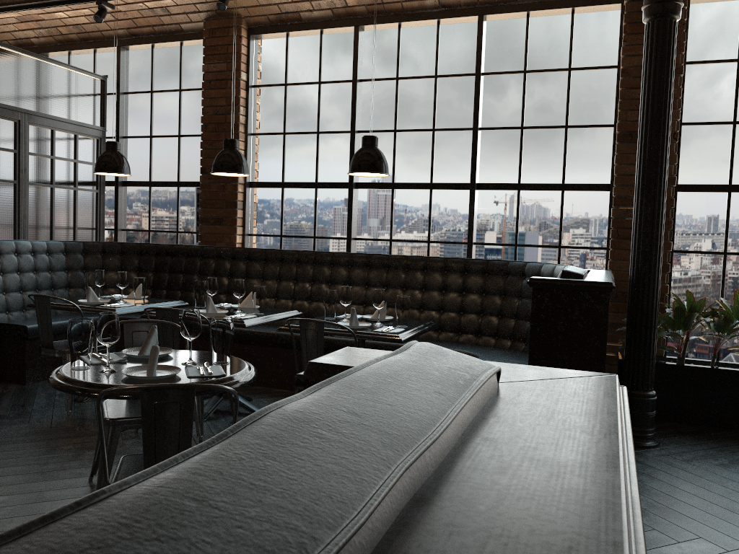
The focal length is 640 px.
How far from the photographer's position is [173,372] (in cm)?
265

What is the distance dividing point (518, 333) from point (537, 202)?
1.39 meters

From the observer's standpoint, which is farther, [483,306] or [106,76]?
[106,76]

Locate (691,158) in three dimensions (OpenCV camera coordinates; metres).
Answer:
(2.71, -1.00, 5.39)

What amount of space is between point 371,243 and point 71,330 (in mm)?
4039

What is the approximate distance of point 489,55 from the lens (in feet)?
19.5

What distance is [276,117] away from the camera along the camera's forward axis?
6.75 m

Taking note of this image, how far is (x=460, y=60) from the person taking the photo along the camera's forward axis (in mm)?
6033

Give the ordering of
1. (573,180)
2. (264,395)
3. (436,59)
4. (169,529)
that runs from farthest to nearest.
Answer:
1. (436,59)
2. (573,180)
3. (264,395)
4. (169,529)

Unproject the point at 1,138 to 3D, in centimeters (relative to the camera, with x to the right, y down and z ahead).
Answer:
(-353, -133, 613)

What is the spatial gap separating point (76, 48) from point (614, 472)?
838 cm

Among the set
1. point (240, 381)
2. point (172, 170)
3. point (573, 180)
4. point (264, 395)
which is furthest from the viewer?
point (172, 170)

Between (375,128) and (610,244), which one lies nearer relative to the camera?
(610,244)

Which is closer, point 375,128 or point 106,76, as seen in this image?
point 375,128

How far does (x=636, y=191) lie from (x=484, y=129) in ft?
6.37

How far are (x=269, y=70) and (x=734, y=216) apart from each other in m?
4.64

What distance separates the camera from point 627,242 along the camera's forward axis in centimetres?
540

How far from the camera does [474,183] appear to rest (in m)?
5.96

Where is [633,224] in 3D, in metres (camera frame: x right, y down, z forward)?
(1.82, -0.36, 4.41)

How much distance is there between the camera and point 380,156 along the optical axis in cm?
430

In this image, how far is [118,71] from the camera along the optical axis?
289 inches

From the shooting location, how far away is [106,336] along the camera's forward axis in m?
2.59

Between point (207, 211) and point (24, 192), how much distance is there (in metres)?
1.77
